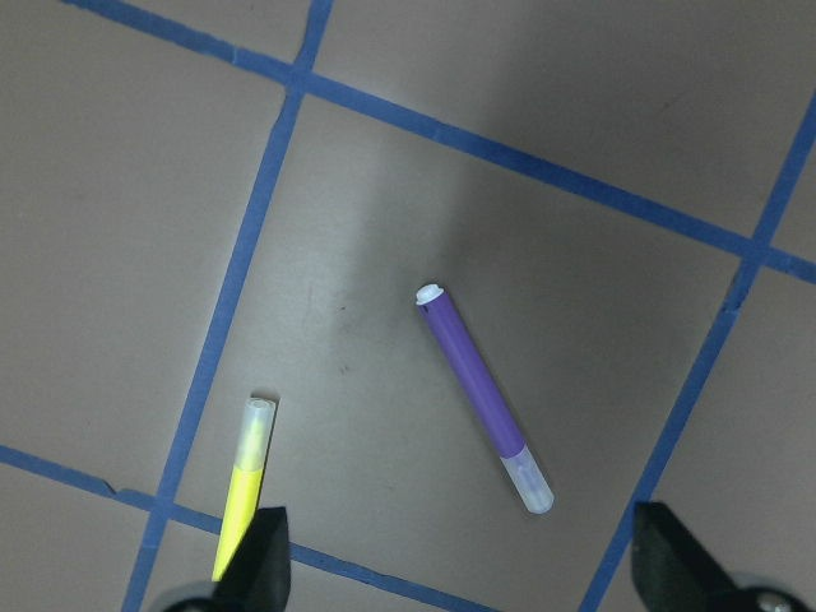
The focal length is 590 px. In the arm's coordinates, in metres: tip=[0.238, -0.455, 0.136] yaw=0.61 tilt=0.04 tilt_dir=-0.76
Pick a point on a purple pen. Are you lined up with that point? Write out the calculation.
Purple pen: at (435, 302)
Going straight down, the gripper lands at: (435, 374)
Gap right in the image ≈ 0.000 m
Gap up in the image ≈ 0.040 m
Image right, in the arm's axes = (cos(yaw), sin(yaw)) = (cos(0.61), sin(0.61)) = (0.820, 0.573)
Image up, in the arm's axes = (-sin(yaw), cos(yaw)) = (-0.573, 0.820)
Move = gap right × image right + gap up × image up = 0.000 × (0.820, 0.573) + 0.040 × (-0.573, 0.820) = (-0.023, 0.033) m
Target = tip + move = (0.238, -0.455) + (-0.023, 0.033) = (0.215, -0.422) m
Distance to move = √((-0.023)² + 0.033²) = 0.040 m
Lined up (within 0.02 m)? 0.040 ≥ 0.02, so no
